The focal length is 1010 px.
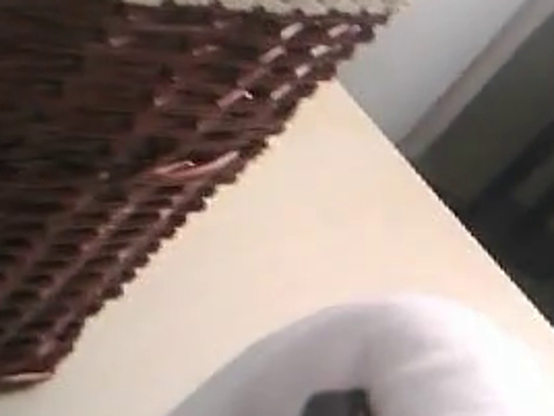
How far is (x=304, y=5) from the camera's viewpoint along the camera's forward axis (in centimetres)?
41.4

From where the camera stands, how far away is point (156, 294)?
2.439 feet

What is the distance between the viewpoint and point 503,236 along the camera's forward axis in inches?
113.79

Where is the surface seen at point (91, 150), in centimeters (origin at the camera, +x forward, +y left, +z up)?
(42.8, 7.5, 2.4)

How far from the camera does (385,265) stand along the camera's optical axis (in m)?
0.95

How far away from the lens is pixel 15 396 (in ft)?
2.02

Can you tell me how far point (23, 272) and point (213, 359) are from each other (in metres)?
0.26

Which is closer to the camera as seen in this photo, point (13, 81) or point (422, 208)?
point (13, 81)

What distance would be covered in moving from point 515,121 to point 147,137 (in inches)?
95.89

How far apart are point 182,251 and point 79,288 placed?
25.0cm

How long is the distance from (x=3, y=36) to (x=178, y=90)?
3.66 inches

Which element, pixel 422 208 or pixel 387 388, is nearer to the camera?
pixel 387 388

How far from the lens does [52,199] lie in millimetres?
445

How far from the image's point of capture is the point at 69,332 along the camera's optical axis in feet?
1.94

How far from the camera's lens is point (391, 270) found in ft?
3.11

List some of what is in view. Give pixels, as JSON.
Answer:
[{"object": "white cloth", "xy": [404, 367]}]

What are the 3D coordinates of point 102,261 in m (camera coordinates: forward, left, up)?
(0.534, 0.089, -0.027)
